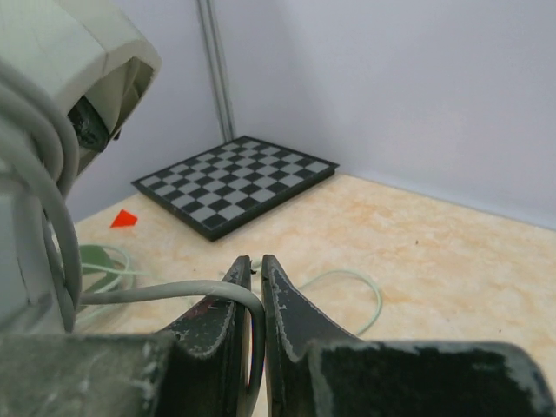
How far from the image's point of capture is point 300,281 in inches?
20.15

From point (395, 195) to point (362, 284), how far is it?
0.244m

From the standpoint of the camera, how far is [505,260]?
50.7 centimetres

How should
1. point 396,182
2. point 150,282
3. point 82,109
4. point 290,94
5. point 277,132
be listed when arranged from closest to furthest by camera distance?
1. point 82,109
2. point 150,282
3. point 396,182
4. point 290,94
5. point 277,132

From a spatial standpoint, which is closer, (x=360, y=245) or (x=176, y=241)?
(x=360, y=245)

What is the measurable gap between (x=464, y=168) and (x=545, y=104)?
14.5cm

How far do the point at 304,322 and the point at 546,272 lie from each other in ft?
1.714

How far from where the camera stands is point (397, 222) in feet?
1.990

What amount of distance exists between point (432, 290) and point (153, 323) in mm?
356

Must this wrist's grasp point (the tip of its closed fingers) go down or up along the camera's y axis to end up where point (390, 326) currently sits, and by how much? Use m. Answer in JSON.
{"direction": "down", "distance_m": 0.114}

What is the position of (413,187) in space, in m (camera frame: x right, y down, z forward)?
(0.248, -0.039, 0.692)

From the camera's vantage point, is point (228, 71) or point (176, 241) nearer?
point (176, 241)

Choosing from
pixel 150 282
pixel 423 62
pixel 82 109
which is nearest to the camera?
pixel 82 109

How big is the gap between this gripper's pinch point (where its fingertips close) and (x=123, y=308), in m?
0.424

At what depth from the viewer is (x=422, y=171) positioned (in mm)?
678

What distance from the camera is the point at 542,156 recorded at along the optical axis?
0.541 metres

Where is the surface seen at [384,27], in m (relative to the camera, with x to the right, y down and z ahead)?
(0.173, -0.295, 0.614)

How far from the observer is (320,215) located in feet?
2.133

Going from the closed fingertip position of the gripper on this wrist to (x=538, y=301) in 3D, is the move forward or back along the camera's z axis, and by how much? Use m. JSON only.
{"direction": "forward", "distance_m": 0.292}

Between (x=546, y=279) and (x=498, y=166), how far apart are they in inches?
7.58

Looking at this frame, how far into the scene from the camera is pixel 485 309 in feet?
1.445

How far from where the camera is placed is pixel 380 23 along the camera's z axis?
2.026 feet

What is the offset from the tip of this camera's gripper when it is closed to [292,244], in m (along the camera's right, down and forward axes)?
(0.030, 0.034, 0.436)

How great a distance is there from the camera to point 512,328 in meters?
0.414

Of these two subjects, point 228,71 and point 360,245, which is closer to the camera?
point 360,245

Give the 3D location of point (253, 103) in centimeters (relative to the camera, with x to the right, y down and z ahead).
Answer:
(-6.0, -25.1, 90.0)

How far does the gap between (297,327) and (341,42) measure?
0.688m
